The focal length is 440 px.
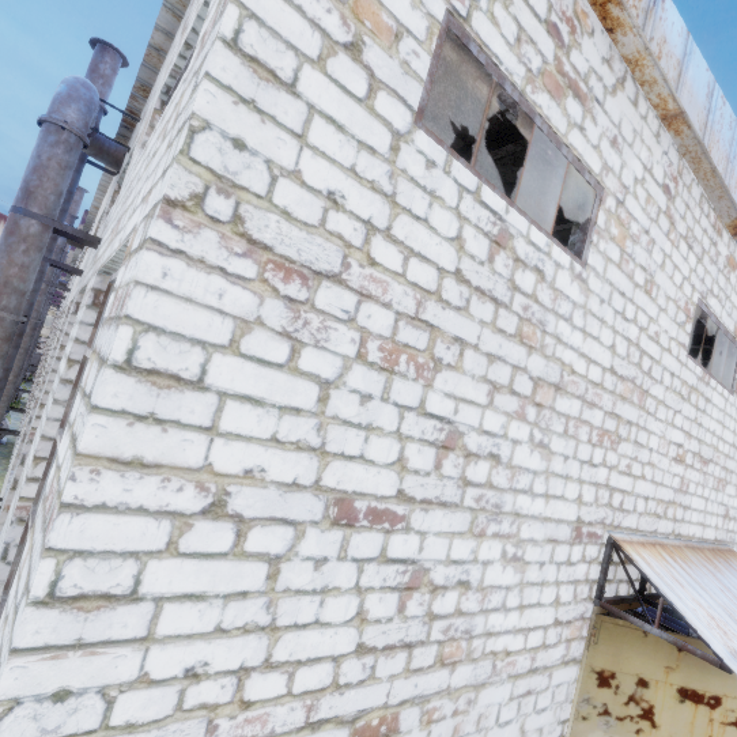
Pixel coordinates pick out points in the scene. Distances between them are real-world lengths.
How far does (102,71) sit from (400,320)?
468 inches

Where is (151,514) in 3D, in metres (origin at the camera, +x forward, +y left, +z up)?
(2.55, 1.27, -0.86)

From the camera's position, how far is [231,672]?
9.60 feet

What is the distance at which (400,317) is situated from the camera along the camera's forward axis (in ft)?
11.6

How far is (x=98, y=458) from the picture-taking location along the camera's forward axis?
2364 mm

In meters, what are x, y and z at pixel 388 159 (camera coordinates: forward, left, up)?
(3.34, -0.15, 1.60)

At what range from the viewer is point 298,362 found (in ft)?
9.94

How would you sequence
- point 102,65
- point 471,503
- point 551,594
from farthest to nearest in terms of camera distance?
point 102,65 > point 551,594 > point 471,503

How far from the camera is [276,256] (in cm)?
287

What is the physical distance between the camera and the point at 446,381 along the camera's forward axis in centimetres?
392

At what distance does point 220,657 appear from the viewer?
287 centimetres

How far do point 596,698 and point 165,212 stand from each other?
7.73 meters

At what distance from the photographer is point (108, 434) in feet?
7.81

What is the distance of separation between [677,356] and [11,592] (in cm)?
863

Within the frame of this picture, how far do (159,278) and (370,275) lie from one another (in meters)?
1.49

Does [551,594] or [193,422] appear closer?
[193,422]

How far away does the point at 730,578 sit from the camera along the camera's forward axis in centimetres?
754

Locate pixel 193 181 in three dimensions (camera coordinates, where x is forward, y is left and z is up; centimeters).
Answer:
(253, 102, 109)

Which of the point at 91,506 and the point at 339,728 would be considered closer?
the point at 91,506

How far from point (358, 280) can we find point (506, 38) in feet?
9.28

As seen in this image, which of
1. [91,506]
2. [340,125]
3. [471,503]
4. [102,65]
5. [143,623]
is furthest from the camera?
[102,65]

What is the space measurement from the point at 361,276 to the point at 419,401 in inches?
46.9

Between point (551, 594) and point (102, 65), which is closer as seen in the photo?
point (551, 594)
